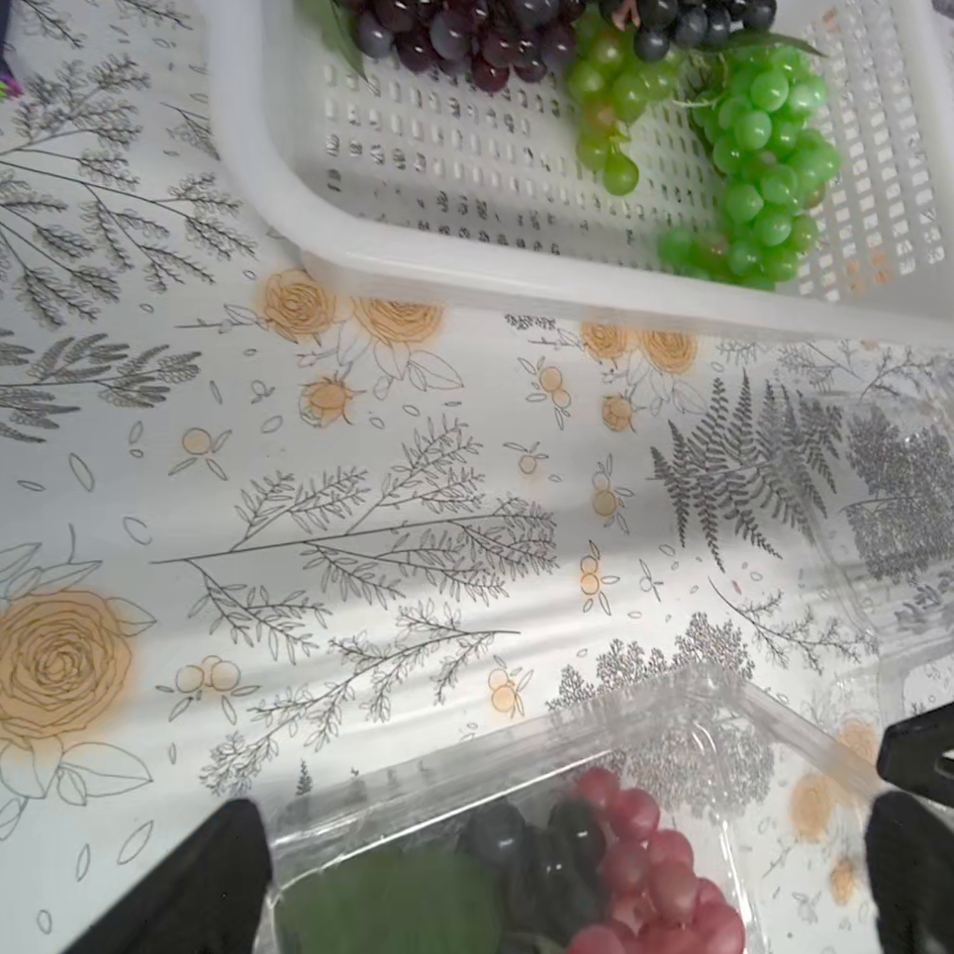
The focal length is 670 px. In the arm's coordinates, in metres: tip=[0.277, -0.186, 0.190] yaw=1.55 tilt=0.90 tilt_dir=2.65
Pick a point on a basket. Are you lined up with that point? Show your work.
Basket: pixel (426, 187)
Spot straight below the gripper: (315, 730)
Error right in the picture ≈ 0.023 m
Error up in the picture ≈ 0.215 m
Picture right, in the arm's axes = (cos(yaw), sin(yaw)) = (cos(1.55), sin(1.55)) = (0.021, 1.000)
Picture up, in the arm's axes = (-sin(yaw), cos(yaw)) = (-1.000, 0.021)
Move = error right * picture right + error up * picture up = 0.023 * (0.021, 1.000) + 0.215 * (-1.000, 0.021) = (-0.215, 0.028) m
New position = tip + move = (0.277, -0.186) + (-0.215, 0.028) = (0.062, -0.158) m
Length of the move = sqrt((-0.215)^2 + 0.028^2) = 0.217 m
Lined up (within 0.02 m)? 0.217 >= 0.02, so no
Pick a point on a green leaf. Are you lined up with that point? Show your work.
Green leaf: pixel (432, 921)
Spot straight below the gripper: (315, 730)
Error right in the picture ≈ 0.029 m
Error up in the picture ≈ -0.047 m
Picture right, in the arm's axes = (cos(yaw), sin(yaw)) = (cos(1.55), sin(1.55)) = (0.021, 1.000)
Picture up, in the arm's axes = (-sin(yaw), cos(yaw)) = (-1.000, 0.021)
Move = error right * picture right + error up * picture up = 0.029 * (0.021, 1.000) + (-0.047) * (-1.000, 0.021) = (0.048, 0.028) m
New position = tip + move = (0.277, -0.186) + (0.048, 0.028) = (0.325, -0.158) m
Length of the move = sqrt(0.048^2 + 0.028^2) = 0.056 m
Lined up (within 0.02 m)? 0.056 >= 0.02, so no
